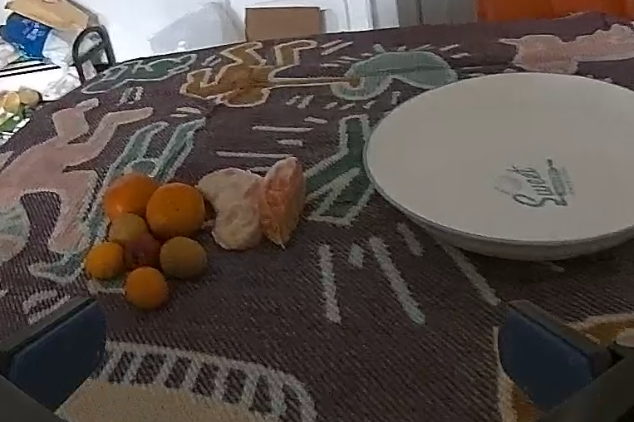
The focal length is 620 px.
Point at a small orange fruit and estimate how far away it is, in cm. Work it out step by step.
Pixel: (176, 211)
Endpoints: (145, 214), (205, 206)
Size in the image = sqrt((205 - 145)^2 + (214 - 206)^2) = 61 px
Actual size: about 4.0 cm
Distance = focal length * actual size / size in the image = 620 * 4.0 / 61 = 40.7 cm
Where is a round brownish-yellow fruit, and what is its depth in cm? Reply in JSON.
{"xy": [180, 257], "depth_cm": 35.7}
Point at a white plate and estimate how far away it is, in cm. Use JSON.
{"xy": [513, 166], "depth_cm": 39.9}
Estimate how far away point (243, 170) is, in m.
0.467
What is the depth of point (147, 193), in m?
0.409
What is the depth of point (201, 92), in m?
0.617
